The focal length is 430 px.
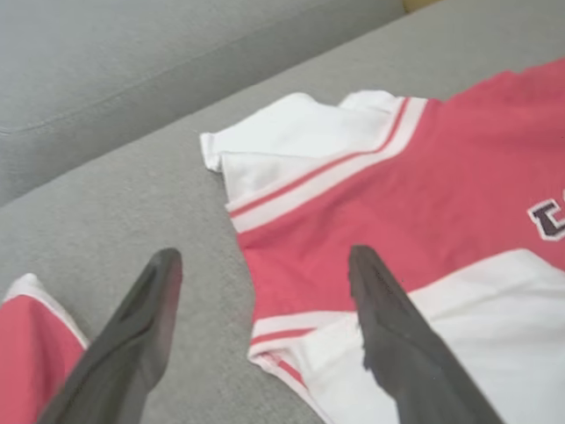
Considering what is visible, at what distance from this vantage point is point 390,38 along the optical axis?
39.1 centimetres

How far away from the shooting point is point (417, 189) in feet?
0.779

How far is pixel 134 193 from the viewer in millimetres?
280

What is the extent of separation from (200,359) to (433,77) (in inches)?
10.21

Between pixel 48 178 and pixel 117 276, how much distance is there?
0.793 feet

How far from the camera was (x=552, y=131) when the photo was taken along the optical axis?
25.4cm

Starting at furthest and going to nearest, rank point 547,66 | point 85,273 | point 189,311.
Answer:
point 547,66
point 85,273
point 189,311

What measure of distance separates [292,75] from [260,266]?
0.704 ft

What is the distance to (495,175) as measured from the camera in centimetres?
24.8

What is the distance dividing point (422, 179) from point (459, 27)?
213 mm

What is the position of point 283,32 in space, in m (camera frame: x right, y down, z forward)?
(0.001, -0.204, 0.494)

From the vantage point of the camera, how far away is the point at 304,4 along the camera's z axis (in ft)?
1.657

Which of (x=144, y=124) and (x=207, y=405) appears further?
(x=144, y=124)

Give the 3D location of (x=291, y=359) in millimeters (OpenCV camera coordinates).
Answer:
(4, 66, 189)

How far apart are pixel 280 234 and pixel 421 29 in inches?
10.69

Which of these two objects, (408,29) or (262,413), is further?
(408,29)

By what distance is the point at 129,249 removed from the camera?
0.243 m

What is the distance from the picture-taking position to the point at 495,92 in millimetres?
268

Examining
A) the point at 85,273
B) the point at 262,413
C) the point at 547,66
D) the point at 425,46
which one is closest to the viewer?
the point at 262,413

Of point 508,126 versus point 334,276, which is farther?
point 508,126

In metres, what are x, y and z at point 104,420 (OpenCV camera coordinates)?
(-0.027, 0.032, 0.062)

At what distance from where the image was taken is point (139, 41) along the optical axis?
448 mm

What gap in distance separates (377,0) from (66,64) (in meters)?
0.385
